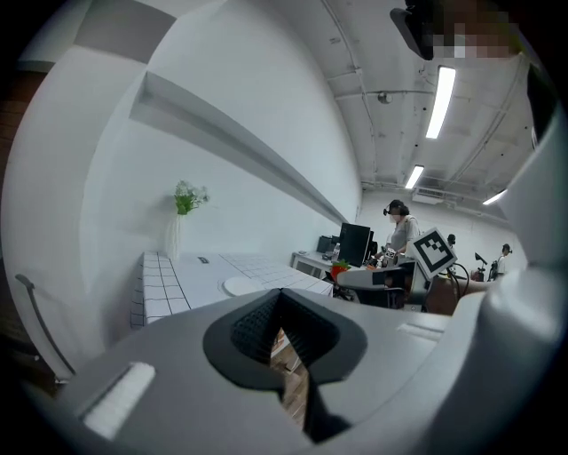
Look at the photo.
<question>Along the viewing direction, how far away is the plate near (x=248, y=285)?</question>
<answer>49.2 cm</answer>
<question>How much extra depth does pixel (x=321, y=240) have over pixel (x=354, y=316)?</question>
<answer>151.1 cm</answer>
<question>Which is farther from the spot the photo was taken from, pixel (x=172, y=214) or pixel (x=226, y=320)?</question>
<answer>pixel (x=172, y=214)</answer>
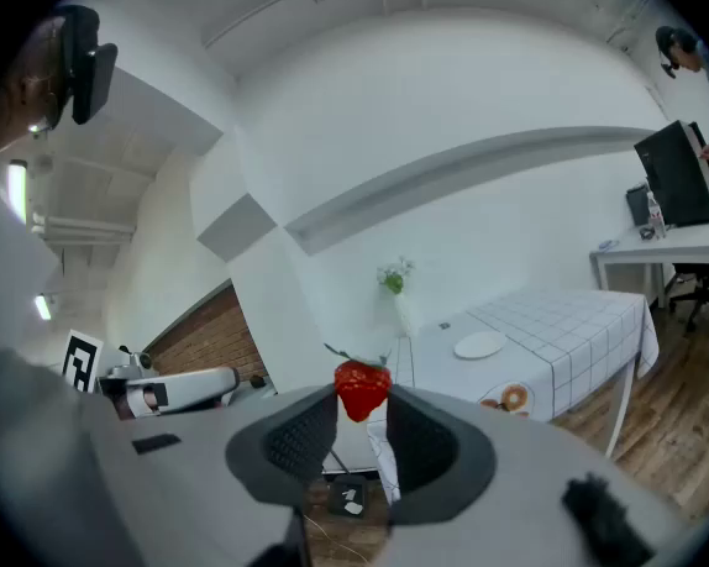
<question>Along the viewing direction, how far away is the white plate near (x=479, y=346)?</question>
<answer>44.4 cm</answer>
<question>How much extra depth does pixel (x=229, y=169) have over the red strawberry near (x=362, y=388)?</question>
<answer>52.8 cm</answer>
<question>Which is farther from the spot the photo was taken from, pixel (x=221, y=268) or pixel (x=381, y=146)?</question>
<answer>pixel (x=221, y=268)</answer>
